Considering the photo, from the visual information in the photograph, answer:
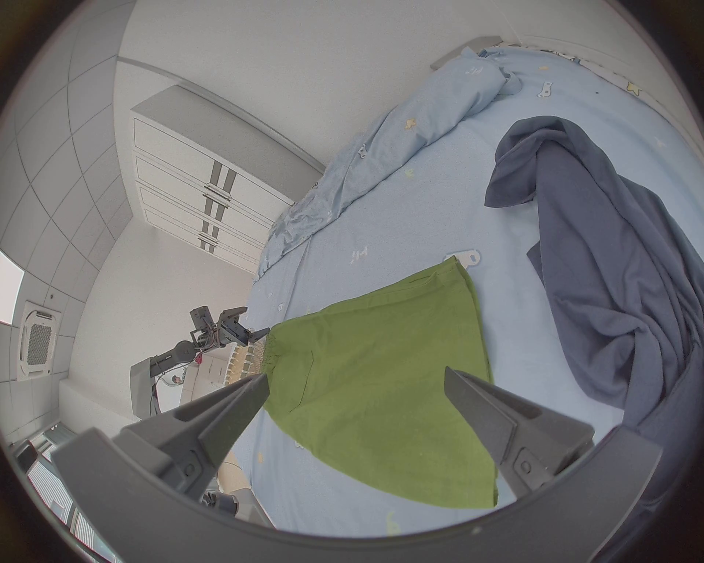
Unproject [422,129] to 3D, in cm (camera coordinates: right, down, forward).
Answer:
(17.0, -36.3, 36.1)

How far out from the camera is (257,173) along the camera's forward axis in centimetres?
113.4

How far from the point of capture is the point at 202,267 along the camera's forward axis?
2.23 metres

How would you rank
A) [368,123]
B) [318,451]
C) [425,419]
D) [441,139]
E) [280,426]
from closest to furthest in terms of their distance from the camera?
[425,419], [318,451], [280,426], [441,139], [368,123]

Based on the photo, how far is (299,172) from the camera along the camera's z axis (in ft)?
4.58

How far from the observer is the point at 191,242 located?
1.94 meters

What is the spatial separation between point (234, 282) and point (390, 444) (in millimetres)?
2878

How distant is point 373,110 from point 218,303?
114.10 inches

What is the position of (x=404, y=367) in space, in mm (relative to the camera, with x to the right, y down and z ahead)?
(62, 99, 206)

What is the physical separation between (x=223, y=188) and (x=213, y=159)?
25.4 centimetres

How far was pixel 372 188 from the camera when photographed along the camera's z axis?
50.9 centimetres

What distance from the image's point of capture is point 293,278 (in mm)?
653

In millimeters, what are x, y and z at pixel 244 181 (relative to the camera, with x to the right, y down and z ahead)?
(-758, -720, 1148)

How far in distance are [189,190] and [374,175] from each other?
168.1 centimetres

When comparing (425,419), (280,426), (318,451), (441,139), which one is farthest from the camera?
(441,139)

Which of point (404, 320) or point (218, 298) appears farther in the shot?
point (218, 298)

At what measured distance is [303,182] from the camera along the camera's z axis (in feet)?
4.59

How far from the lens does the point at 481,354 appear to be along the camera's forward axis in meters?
0.15

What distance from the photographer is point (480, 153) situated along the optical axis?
255 mm

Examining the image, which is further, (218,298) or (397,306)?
(218,298)

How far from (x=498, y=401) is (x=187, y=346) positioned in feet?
2.04

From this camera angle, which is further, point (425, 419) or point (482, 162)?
point (482, 162)

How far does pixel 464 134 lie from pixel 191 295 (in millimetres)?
3218
